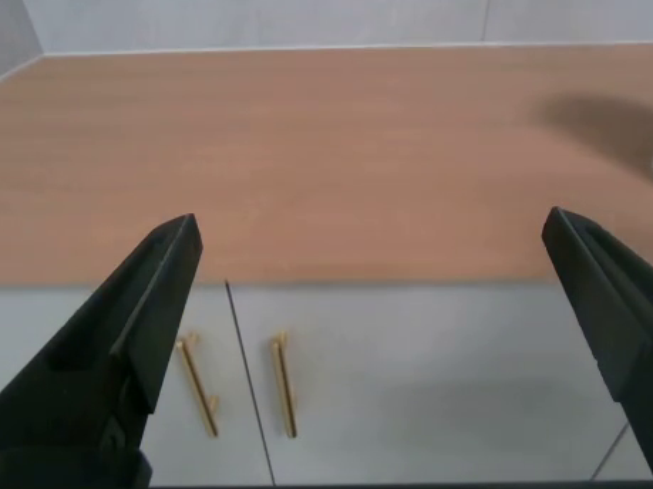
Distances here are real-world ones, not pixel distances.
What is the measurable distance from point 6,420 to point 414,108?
1.965 feet

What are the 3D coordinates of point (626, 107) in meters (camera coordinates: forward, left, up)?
(0.602, -0.403, 0.185)

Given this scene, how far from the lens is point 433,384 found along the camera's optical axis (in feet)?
1.486

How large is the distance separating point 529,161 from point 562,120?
0.135 metres

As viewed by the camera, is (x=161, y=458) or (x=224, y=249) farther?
(x=161, y=458)

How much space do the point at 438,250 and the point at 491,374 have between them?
0.157 meters

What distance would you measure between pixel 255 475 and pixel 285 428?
0.152 meters

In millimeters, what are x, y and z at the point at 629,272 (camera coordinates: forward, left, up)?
(98, -66, -6)

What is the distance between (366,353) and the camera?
418 mm

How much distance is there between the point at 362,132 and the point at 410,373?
281 mm

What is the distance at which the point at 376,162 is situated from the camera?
1.594ft

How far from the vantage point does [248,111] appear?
0.608 meters

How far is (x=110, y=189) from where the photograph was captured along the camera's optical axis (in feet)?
1.501

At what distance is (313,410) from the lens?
0.489 m

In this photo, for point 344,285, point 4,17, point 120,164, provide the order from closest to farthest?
1. point 344,285
2. point 120,164
3. point 4,17

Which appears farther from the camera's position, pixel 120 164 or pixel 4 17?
pixel 4 17

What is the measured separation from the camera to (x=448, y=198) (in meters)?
0.429

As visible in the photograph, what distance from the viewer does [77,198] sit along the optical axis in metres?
0.447

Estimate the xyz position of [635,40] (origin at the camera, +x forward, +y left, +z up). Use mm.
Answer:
(813, -562, 372)

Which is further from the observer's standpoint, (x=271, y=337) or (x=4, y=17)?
(x=4, y=17)

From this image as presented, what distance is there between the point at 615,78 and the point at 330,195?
0.549 m

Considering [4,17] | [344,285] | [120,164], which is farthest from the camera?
[4,17]

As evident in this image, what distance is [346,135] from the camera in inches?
21.33
